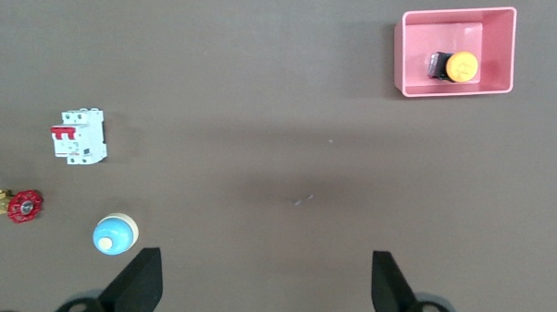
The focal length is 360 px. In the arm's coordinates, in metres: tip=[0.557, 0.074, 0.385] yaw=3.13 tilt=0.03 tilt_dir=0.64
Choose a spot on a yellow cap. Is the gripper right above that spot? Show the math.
Yellow cap: at (463, 64)
Spot straight below the gripper: (290, 134)
Error right in the image ≈ 0.220 m
Error up in the image ≈ 0.101 m
Image right, in the arm's axes = (cos(yaw), sin(yaw)) = (cos(3.13), sin(3.13)) = (-1.000, 0.012)
Image up, in the arm's axes = (-sin(yaw), cos(yaw)) = (-0.012, -1.000)
Move = error right × image right + error up × image up = 0.220 × (-1.000, 0.012) + 0.101 × (-0.012, -1.000) = (-0.221, -0.098) m
Goal = tip + move = (0.557, 0.074) + (-0.221, -0.098) = (0.336, -0.024) m
Length of the move = √((-0.221)² + (-0.098)²) = 0.242 m
Lined up (within 0.02 m)? 0.242 ≥ 0.02, so no
